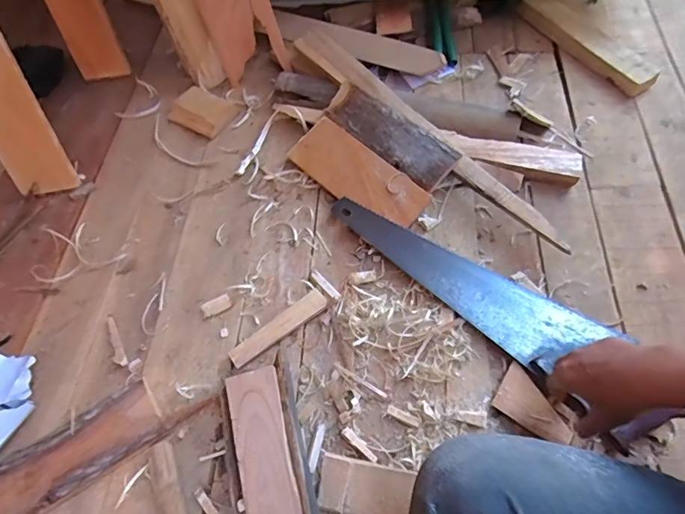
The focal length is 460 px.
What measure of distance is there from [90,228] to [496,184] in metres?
0.643

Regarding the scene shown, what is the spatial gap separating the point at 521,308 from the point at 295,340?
1.020ft

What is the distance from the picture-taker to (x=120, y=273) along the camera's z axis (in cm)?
70.4

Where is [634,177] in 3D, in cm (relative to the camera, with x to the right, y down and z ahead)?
(46.0, -12.5, 72.1)

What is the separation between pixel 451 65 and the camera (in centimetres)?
87.0

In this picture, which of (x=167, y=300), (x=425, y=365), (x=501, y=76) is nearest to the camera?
(x=425, y=365)

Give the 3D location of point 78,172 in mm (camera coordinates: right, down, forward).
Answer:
(-461, -147, 801)

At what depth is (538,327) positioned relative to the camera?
600 millimetres

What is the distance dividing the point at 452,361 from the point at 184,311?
38.4 centimetres

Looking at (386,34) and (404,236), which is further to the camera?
(386,34)

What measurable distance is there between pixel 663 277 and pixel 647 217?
0.099 metres

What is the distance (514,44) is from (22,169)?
3.047 ft

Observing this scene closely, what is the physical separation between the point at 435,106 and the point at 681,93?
0.447 m

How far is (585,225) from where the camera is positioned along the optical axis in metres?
0.690

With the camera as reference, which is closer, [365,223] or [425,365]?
[425,365]

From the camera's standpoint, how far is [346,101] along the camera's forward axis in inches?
30.69

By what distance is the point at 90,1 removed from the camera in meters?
0.847

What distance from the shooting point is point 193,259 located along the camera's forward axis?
2.336 ft

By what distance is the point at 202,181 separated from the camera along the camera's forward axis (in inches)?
30.86

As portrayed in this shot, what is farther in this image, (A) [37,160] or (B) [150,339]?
(A) [37,160]

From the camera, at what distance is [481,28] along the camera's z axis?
94.2cm

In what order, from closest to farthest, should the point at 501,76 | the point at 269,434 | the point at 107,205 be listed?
1. the point at 269,434
2. the point at 107,205
3. the point at 501,76

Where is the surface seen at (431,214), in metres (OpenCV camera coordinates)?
(0.138, -0.066, 0.712)
